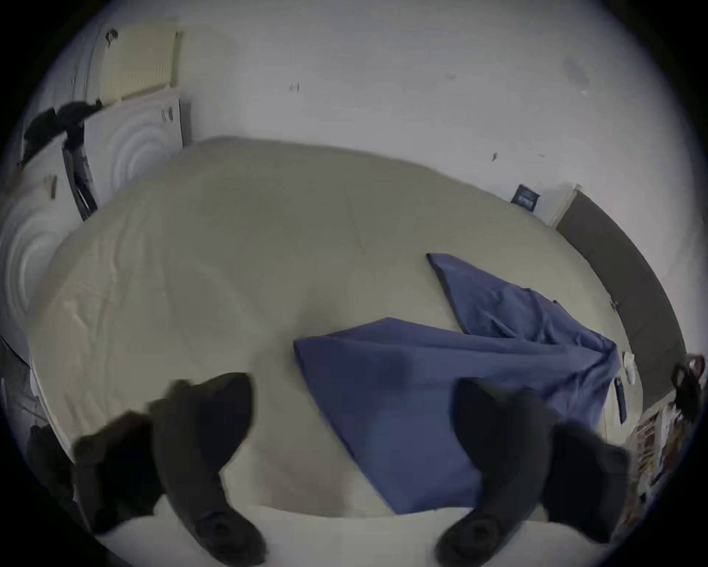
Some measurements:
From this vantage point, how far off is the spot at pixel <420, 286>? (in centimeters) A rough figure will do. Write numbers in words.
twenty-nine centimetres
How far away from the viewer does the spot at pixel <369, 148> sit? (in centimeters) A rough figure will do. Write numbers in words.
eighty-two centimetres
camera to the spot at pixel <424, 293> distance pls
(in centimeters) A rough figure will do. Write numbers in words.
twenty-eight centimetres
